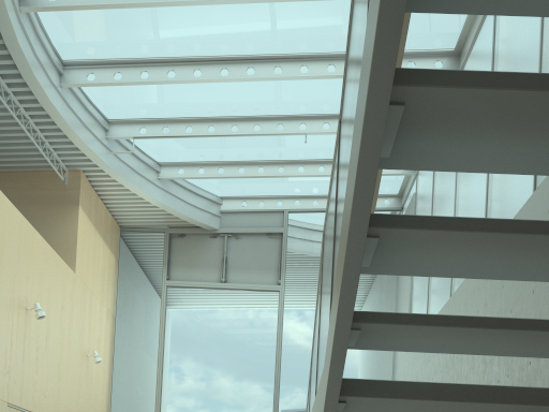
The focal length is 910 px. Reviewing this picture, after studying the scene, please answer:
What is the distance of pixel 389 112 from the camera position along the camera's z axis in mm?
2230

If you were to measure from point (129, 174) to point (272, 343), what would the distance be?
3.80 meters

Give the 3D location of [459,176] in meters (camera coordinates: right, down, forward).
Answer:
(2.02, -0.28, 10.54)

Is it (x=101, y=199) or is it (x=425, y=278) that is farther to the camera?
(x=101, y=199)

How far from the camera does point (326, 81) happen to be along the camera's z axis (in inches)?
464

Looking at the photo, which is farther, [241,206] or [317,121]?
[241,206]

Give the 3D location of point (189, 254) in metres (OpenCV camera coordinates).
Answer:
(-1.45, 0.82, 15.87)

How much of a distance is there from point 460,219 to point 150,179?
38.9 ft

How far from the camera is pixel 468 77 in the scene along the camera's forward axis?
2121mm

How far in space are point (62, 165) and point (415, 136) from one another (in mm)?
11003

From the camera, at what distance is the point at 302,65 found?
36.7ft

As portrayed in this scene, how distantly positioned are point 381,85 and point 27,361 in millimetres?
8990

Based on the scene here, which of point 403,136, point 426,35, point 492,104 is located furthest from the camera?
point 426,35

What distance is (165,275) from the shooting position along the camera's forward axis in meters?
15.7

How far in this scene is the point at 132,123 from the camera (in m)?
12.8

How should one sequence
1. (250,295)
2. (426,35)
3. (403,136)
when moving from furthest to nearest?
(250,295)
(426,35)
(403,136)

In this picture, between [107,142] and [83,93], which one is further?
[107,142]

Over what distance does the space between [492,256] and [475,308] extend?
20.1 feet

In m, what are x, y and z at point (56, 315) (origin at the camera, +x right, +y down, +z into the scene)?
(-2.76, 1.35, 11.60)

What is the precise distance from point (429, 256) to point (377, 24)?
101 cm

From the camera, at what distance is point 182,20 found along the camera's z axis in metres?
10.3

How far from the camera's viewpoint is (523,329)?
9.60 feet

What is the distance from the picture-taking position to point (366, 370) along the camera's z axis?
49.7 ft
